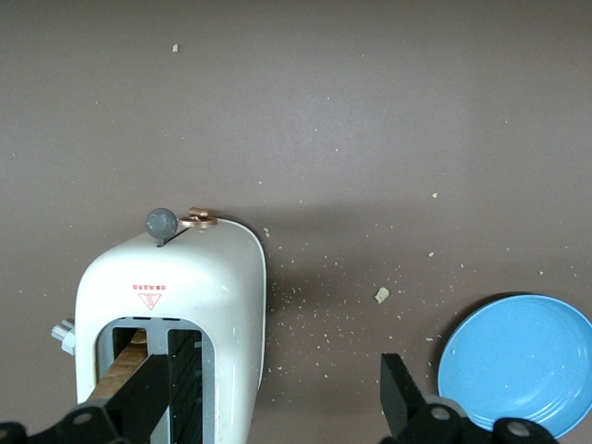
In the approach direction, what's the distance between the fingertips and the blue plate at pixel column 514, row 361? 26.7 cm ahead.
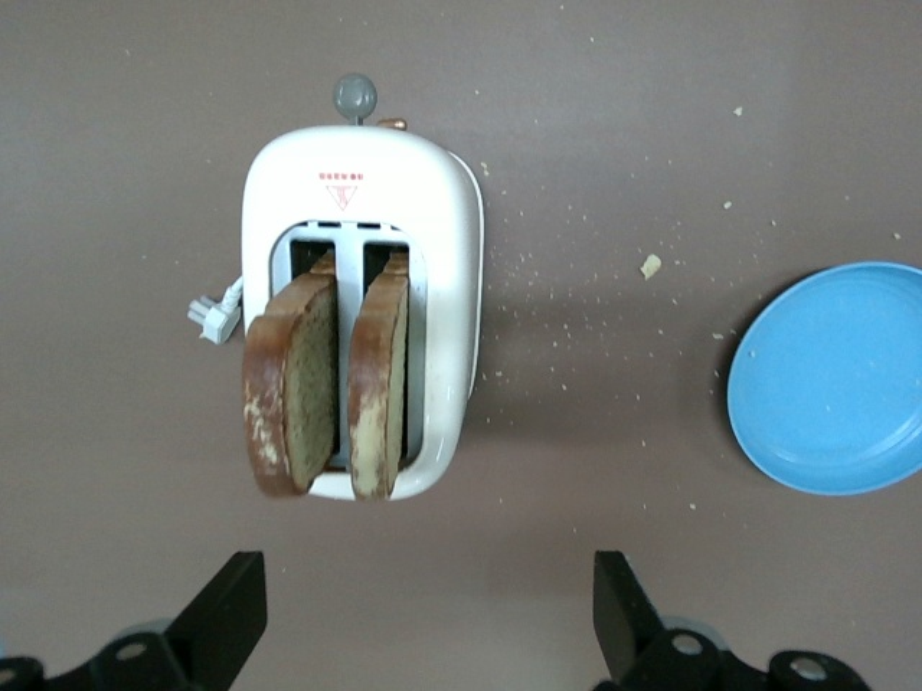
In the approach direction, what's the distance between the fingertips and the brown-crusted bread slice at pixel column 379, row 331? 9.2 cm ahead.
